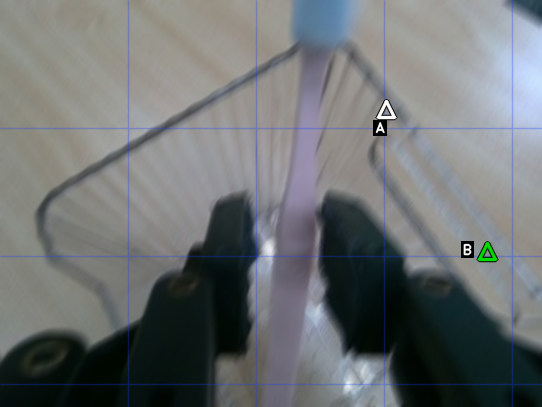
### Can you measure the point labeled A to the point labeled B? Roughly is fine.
10 centimeters.

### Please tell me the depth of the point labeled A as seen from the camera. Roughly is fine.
22 centimeters.

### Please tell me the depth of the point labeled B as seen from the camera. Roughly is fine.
20 centimeters.

